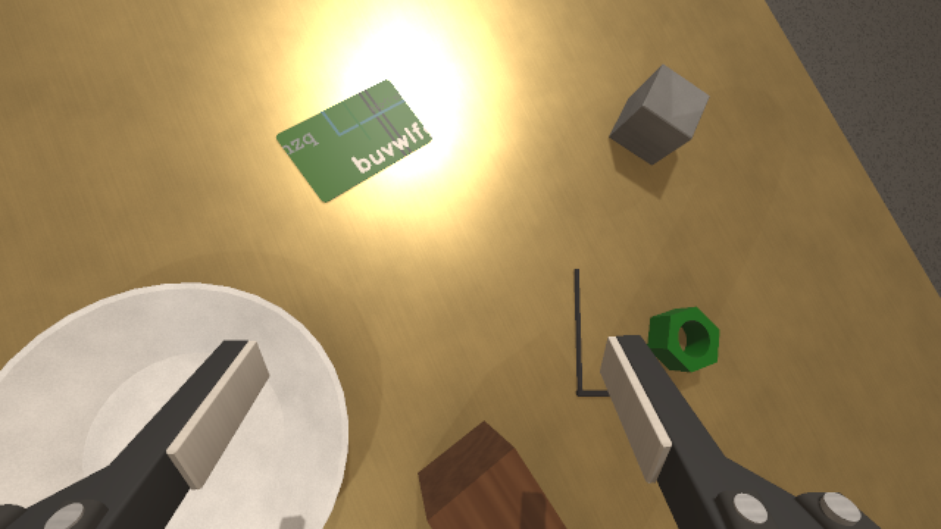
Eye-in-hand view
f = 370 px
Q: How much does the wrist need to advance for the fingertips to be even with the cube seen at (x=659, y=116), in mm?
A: 186 millimetres from the fingertips.
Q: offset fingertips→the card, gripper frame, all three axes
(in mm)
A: To get to the card: 65 millimetres left, 25 millimetres up and 174 millimetres forward.
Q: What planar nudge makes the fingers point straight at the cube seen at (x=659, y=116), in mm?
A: 140 millimetres right and 37 millimetres up, then it's aligned.
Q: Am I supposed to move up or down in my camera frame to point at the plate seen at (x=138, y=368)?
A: Down.
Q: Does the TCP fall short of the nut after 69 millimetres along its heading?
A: Yes
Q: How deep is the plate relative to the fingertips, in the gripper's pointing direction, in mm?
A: Looks like 63 millimetres.
